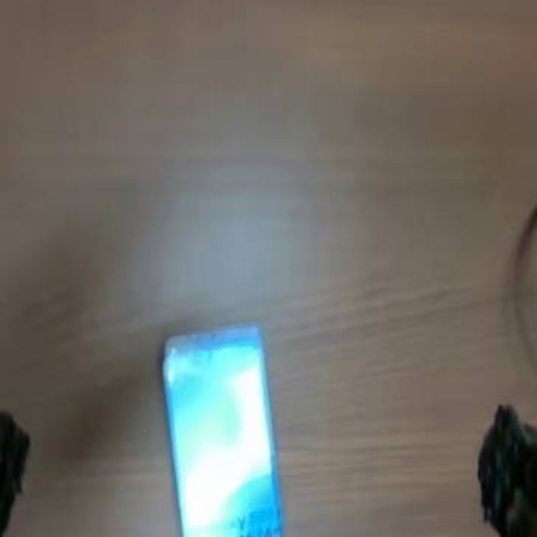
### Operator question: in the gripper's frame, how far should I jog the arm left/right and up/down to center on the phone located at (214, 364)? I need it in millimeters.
left 33; down 148

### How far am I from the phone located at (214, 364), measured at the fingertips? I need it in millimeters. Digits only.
266

